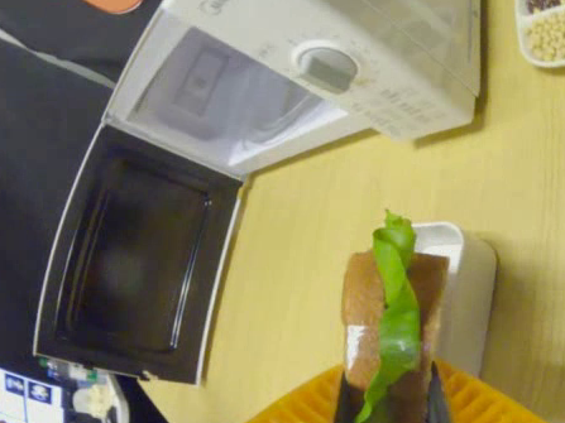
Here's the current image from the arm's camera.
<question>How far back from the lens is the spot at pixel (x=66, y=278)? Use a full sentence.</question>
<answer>The camera's distance to the spot at pixel (x=66, y=278) comes out to 48.6 cm.</answer>
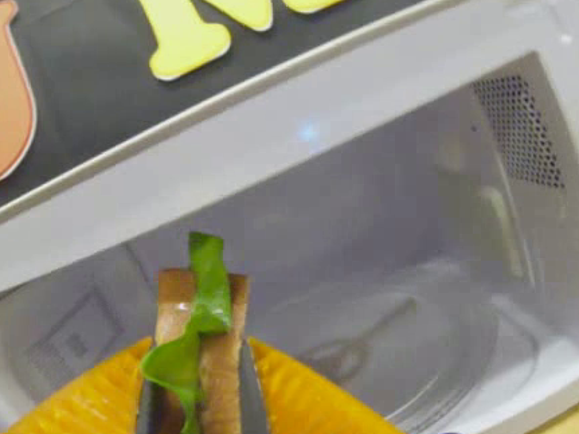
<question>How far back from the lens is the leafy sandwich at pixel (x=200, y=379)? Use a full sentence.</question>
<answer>The camera's distance to the leafy sandwich at pixel (x=200, y=379) comes out to 12.1 cm.</answer>
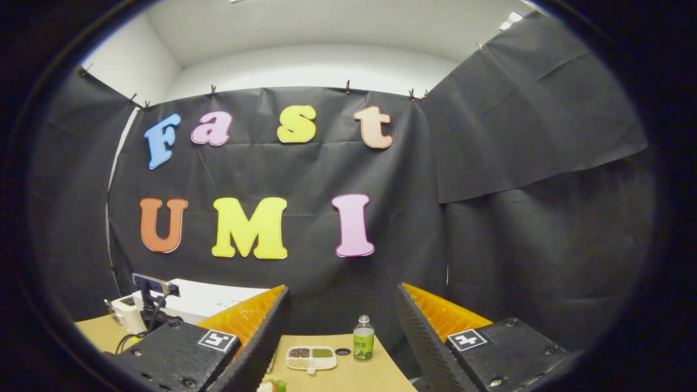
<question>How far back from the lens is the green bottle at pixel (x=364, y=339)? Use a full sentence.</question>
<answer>The camera's distance to the green bottle at pixel (x=364, y=339) comes out to 45.9 cm.</answer>
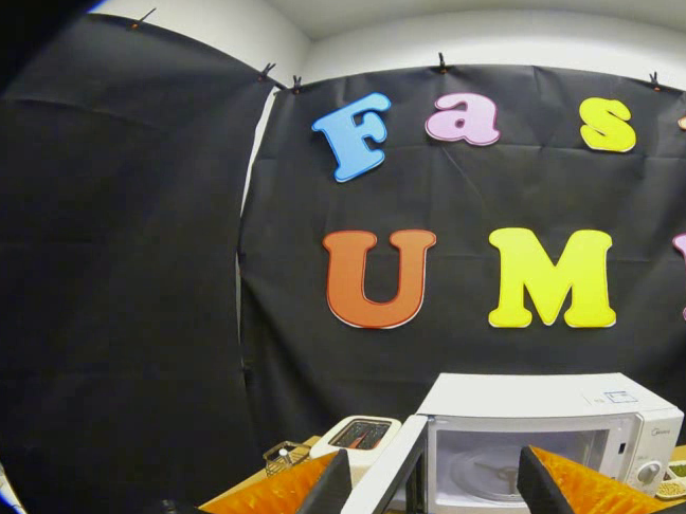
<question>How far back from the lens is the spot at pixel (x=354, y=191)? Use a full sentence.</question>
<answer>The camera's distance to the spot at pixel (x=354, y=191) comes out to 96.2 cm.</answer>
